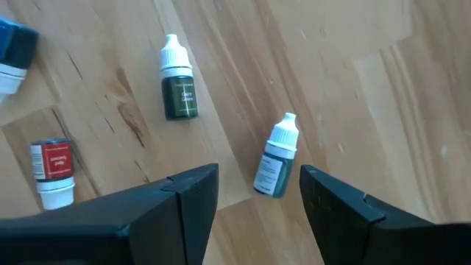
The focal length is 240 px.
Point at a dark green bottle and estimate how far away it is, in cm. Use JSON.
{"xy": [179, 87], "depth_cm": 13.1}
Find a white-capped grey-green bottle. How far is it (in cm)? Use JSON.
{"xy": [274, 163], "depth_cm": 13.1}
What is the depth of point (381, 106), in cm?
14.5
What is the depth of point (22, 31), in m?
0.135
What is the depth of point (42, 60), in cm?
15.0
